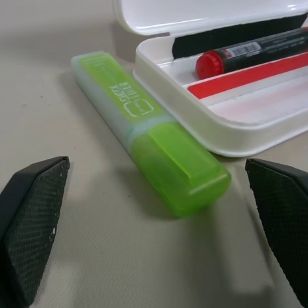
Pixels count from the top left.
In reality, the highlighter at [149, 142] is 1 inch wide.
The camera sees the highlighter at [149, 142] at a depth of 4 inches.
